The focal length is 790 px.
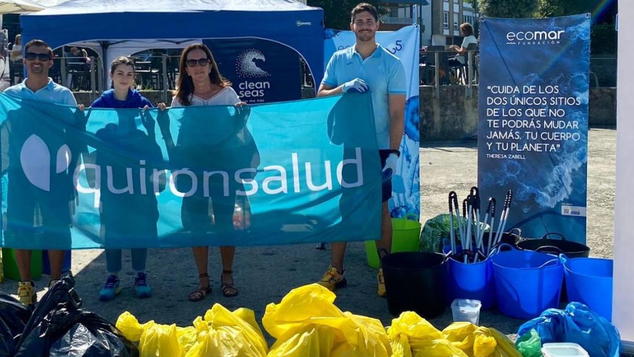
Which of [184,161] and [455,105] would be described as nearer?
[184,161]

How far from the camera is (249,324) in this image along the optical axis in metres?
4.27

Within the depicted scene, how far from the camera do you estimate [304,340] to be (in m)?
3.92

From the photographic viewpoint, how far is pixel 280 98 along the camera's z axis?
34.7ft

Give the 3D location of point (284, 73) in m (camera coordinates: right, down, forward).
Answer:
(-0.42, -1.39, 10.45)

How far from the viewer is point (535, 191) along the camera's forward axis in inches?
264

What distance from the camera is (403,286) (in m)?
5.23

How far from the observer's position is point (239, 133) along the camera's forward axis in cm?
553

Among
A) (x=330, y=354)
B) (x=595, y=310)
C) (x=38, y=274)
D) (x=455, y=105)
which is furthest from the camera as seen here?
(x=455, y=105)

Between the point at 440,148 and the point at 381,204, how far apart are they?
1073 cm

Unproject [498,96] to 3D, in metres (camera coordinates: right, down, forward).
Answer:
(1.55, -0.70, 6.82)

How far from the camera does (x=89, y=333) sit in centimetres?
389

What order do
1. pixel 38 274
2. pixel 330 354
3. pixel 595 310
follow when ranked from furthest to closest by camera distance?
pixel 38 274 → pixel 595 310 → pixel 330 354

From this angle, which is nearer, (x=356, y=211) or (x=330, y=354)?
(x=330, y=354)

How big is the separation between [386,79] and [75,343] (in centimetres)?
298

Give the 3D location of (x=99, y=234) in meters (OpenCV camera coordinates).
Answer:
(-1.51, 0.39, 5.47)

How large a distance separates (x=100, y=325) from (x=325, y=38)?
5.02 meters

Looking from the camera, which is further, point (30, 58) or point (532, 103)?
point (532, 103)

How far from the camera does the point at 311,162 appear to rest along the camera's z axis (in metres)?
5.49

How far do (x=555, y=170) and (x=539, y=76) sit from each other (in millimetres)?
798

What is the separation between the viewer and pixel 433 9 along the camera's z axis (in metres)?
75.3

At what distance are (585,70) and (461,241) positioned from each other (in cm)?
196

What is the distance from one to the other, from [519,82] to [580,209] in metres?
1.17
